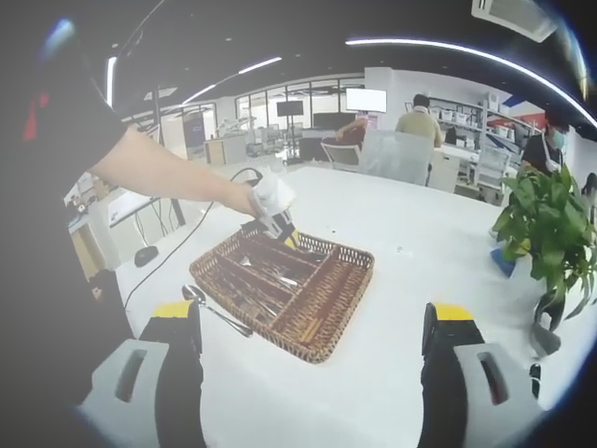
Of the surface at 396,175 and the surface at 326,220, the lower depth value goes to the surface at 326,220.
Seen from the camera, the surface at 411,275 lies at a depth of 41.9 centimetres.
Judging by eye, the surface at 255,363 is 25.0 centimetres from the camera.
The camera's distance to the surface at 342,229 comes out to 61.9 centimetres.
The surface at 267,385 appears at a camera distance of 21.6 centimetres.
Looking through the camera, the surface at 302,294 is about 34.8 centimetres away.
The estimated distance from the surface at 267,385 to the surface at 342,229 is 49.1 centimetres.
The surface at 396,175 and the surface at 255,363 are 112.3 centimetres apart.
